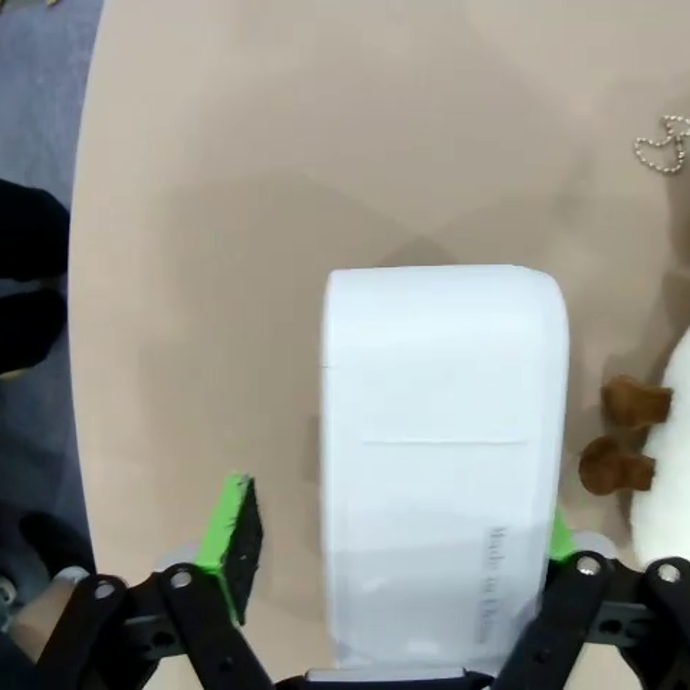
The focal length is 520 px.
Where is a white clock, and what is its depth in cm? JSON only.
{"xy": [443, 460], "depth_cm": 9.7}
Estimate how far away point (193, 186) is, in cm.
15.9
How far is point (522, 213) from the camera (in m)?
0.164
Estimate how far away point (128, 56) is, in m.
0.151
